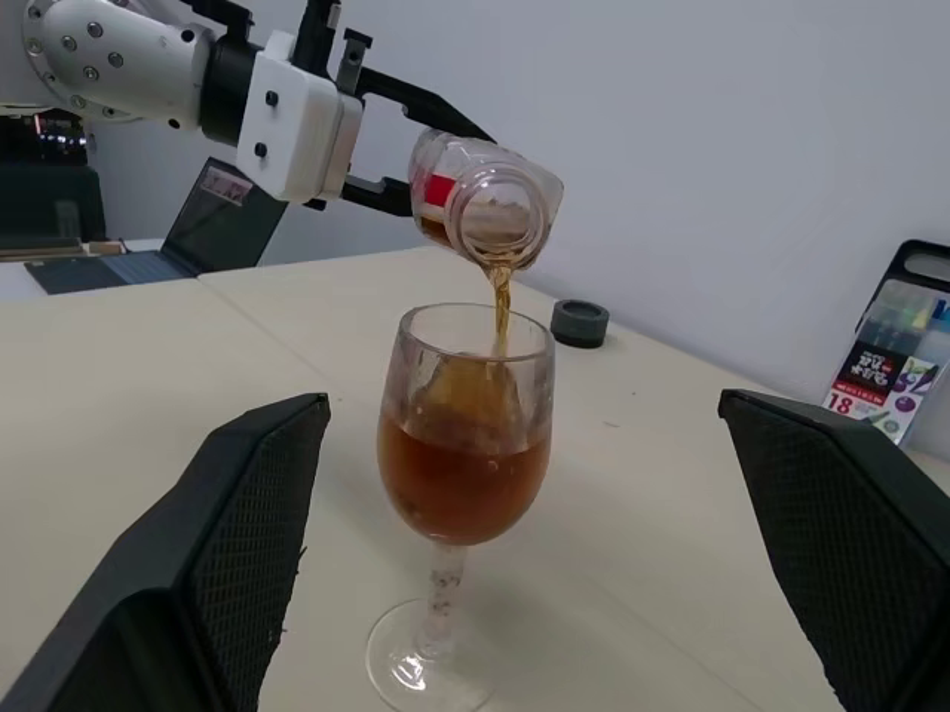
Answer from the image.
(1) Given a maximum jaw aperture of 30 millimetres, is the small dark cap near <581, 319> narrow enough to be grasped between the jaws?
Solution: no
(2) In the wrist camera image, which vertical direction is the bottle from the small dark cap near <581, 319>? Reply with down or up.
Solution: up
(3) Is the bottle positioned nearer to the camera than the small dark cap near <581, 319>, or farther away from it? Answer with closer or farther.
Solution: closer
